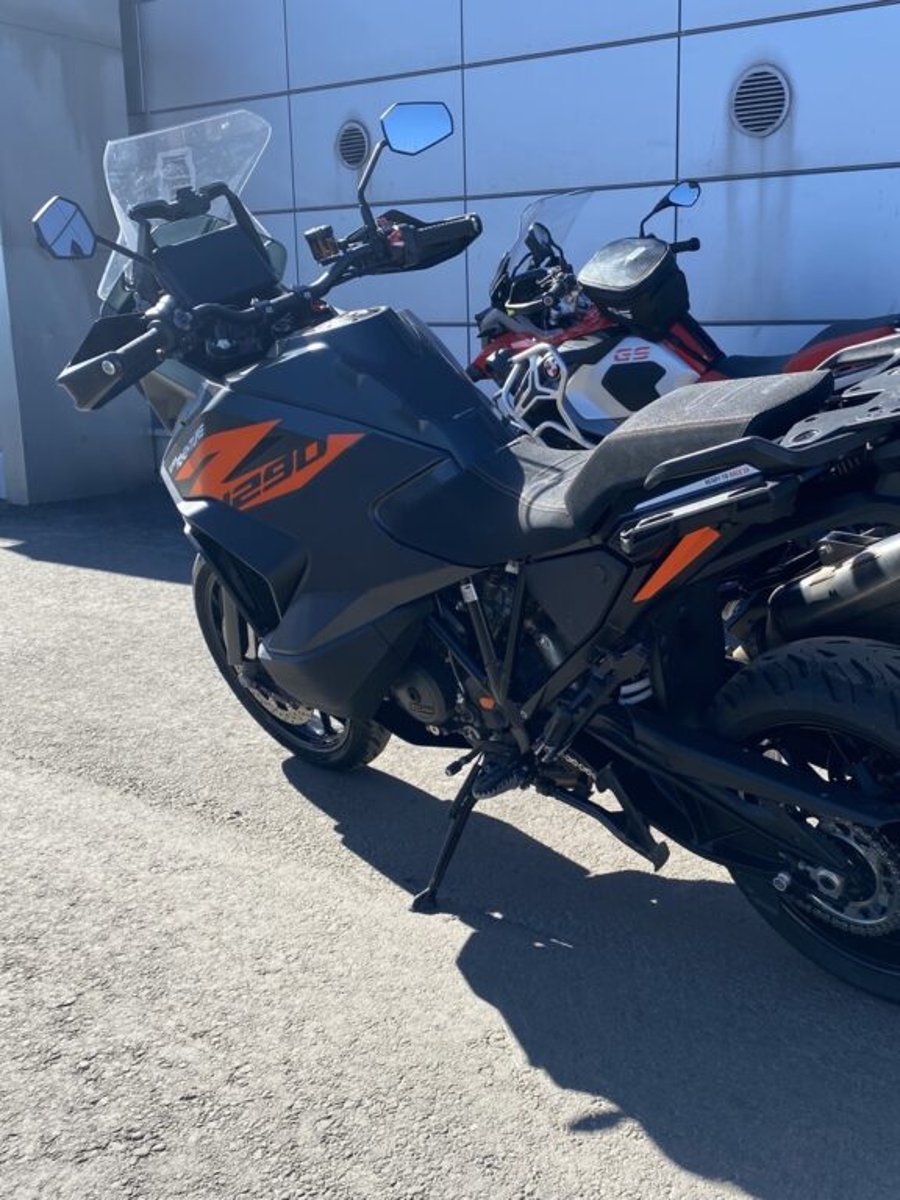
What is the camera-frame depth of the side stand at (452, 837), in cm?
228.0
